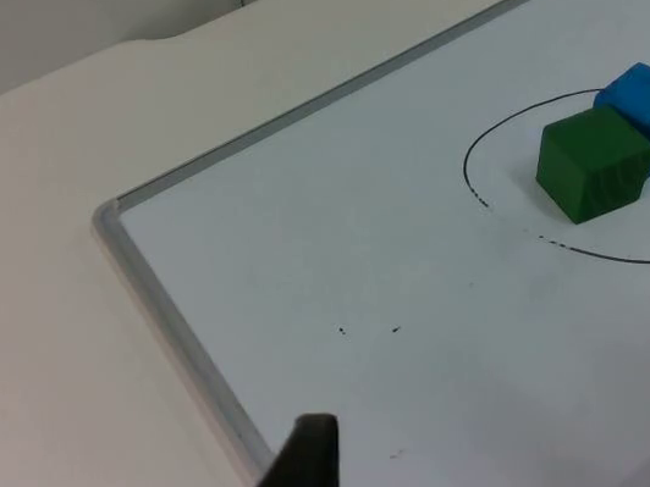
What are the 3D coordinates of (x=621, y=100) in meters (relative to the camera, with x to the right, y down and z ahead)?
(0.194, -0.094, 0.489)

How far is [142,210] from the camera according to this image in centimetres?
56.1

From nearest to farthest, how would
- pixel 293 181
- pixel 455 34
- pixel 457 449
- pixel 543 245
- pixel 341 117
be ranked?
pixel 457 449, pixel 543 245, pixel 293 181, pixel 341 117, pixel 455 34

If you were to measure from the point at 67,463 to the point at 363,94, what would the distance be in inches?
14.03

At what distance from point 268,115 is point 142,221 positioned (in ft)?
0.456

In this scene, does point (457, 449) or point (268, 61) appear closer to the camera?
point (457, 449)

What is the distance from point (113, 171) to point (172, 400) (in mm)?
224

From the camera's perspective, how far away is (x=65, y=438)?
17.32 inches

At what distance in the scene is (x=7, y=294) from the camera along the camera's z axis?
0.523 m

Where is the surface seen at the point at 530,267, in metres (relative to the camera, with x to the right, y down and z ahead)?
(0.131, 0.016, 0.473)

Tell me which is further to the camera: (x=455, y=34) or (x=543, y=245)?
(x=455, y=34)

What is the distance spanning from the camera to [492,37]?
64.4cm

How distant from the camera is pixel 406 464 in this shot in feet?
1.304

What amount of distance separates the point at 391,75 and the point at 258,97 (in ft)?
0.371

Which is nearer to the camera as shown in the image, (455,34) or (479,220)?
(479,220)

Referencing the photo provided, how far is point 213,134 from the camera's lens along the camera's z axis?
1.999ft

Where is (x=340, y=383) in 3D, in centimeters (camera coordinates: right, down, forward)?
(0.9, 8.2, 43.7)

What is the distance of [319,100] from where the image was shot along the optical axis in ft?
2.030

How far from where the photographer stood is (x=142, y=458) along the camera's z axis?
16.68 inches

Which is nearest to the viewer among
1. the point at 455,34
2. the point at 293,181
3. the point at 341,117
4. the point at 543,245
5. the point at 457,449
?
the point at 457,449

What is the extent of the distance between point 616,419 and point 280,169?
0.978ft

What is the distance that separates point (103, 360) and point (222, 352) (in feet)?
0.248

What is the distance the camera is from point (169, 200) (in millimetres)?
564
